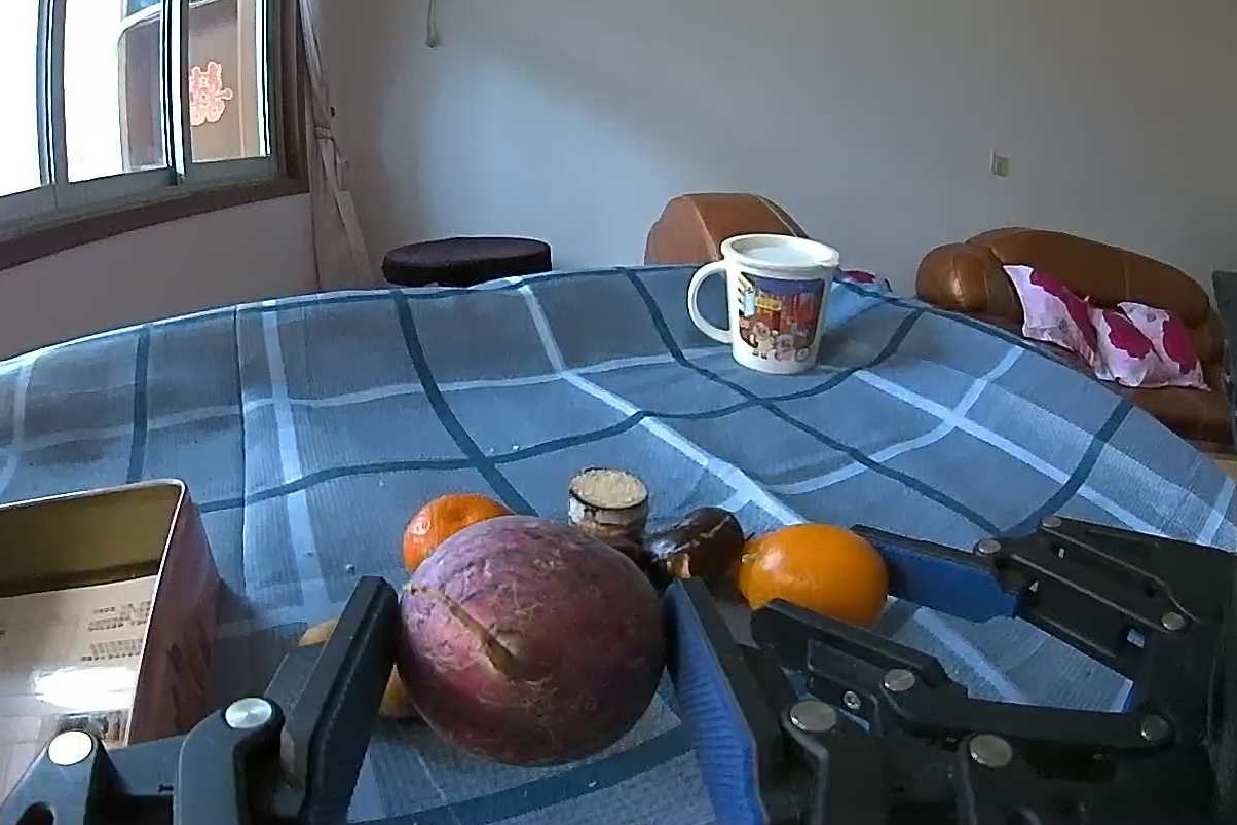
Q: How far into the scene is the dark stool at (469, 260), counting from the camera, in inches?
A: 83.0 in.
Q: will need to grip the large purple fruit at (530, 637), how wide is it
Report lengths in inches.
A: 1.8 in.
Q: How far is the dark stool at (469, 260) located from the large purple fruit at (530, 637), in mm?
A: 2113 mm.
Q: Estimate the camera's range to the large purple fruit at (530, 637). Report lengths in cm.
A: 9.3 cm.
